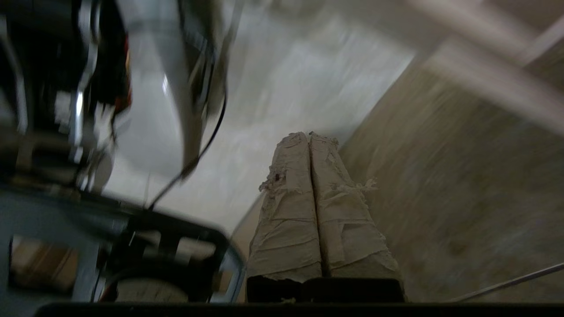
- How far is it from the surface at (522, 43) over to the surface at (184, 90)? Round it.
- Best guess: 50 cm.
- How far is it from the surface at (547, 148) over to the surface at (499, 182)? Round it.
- Best guess: 7 cm.
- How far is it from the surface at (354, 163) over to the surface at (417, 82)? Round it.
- Best guess: 27 cm.
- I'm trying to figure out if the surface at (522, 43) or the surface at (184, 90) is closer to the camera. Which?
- It's the surface at (522, 43).
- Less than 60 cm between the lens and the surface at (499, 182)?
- yep
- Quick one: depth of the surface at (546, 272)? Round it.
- Roughly 31 cm from the viewpoint.
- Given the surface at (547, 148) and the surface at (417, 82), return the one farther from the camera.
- the surface at (417, 82)
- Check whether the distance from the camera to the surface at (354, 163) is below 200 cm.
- yep
